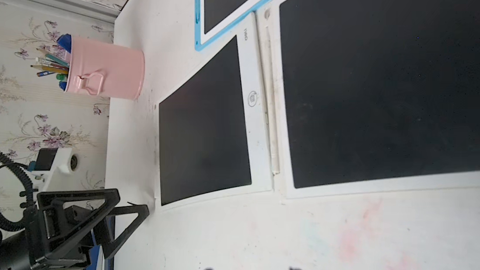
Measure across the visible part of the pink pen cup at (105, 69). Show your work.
Physical size ≈ 8.3 cm
Opposite edges: (102, 95), (109, 44)
Size in pixels = √((109 - 102)² + (95 - 44)²) = 51 px
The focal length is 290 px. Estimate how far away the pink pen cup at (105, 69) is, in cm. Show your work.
Distance from the camera = focal length × physical size / size in pixels = 290 × 8.3 / 51 = 47.2 cm
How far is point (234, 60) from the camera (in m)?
0.296
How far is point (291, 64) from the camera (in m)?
0.231
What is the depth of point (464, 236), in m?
0.136
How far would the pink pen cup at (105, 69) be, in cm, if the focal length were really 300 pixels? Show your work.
Distance from the camera = focal length × physical size / size in pixels = 300 × 8.3 / 51 = 48.8 cm
